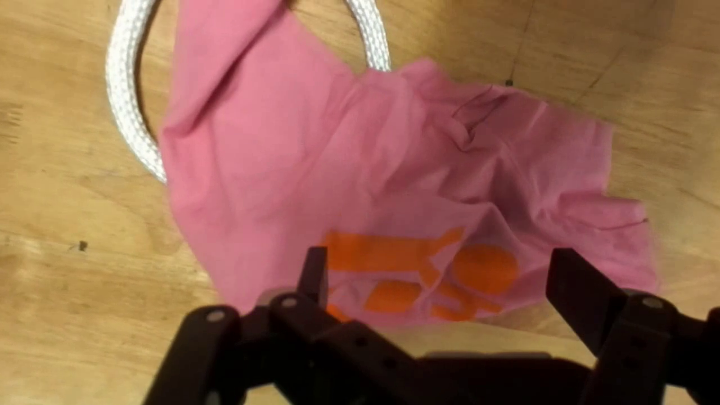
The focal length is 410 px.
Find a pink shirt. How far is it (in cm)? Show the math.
Pixel: (416, 170)
Endpoints: (161, 146), (605, 188)
Apparent size = √((605 − 161)² + (188 − 146)²) = 446 px
Physical size ≈ 26.3 cm
Depth = focal length × physical size / apparent size = 410 × 26.3 / 446 = 24.2 cm
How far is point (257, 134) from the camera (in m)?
0.23
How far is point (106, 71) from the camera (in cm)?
22.4
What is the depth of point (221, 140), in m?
0.23
